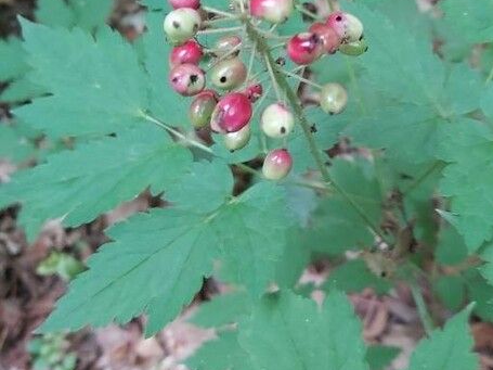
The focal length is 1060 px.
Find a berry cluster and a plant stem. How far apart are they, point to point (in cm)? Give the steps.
Berry cluster: at (246, 32), depth ≈ 23.3 cm
Plant stem: at (305, 126), depth ≈ 25.1 cm
Difference across the image ≈ 2.4 cm
Depth difference = 25.1 - 23.3 = 1.8 cm
Total distance = √(difference across the image² + depth difference²) = √(2.4² + 1.8²) = 3.0 cm
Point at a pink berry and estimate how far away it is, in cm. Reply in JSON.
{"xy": [272, 4], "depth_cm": 21.9}
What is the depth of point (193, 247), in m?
0.250
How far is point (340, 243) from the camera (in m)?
0.344
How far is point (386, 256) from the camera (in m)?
0.309
